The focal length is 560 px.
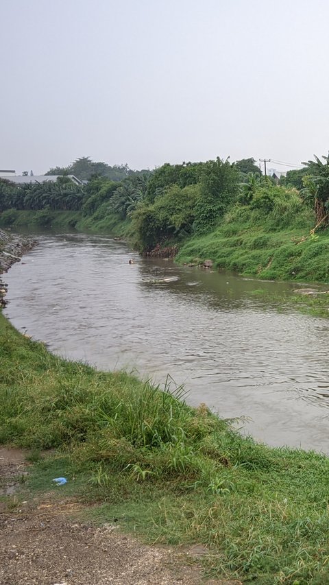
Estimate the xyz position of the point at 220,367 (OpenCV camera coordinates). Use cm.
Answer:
(111, 148, 1113)

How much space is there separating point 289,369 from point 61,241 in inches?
1521

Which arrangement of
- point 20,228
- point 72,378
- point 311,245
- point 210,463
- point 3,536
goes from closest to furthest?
point 3,536 < point 210,463 < point 72,378 < point 311,245 < point 20,228

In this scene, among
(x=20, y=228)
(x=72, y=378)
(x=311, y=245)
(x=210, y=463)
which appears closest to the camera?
(x=210, y=463)

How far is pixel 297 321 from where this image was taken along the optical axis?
15047 mm

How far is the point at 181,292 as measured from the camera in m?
20.6

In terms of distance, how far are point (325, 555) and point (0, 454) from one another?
3685mm

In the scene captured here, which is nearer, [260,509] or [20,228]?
[260,509]

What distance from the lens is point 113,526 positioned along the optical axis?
4.27 metres

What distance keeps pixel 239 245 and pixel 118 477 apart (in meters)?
23.0

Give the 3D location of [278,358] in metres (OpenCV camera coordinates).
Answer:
(2.37, 1.37, 11.68)

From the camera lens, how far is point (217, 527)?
13.2ft

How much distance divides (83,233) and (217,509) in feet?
174

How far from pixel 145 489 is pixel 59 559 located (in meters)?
1.18

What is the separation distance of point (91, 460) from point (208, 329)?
9323 millimetres

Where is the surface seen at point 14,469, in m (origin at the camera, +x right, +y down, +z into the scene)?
(-1.48, 1.75, 5.55)

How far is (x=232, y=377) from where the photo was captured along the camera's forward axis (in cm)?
1042

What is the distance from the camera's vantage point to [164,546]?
3.91 m

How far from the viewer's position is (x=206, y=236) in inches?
1213

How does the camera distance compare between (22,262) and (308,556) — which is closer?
(308,556)

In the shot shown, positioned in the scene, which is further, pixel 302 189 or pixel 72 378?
pixel 302 189

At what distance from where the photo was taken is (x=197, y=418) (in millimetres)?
6598

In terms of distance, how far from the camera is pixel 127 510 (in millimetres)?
4520
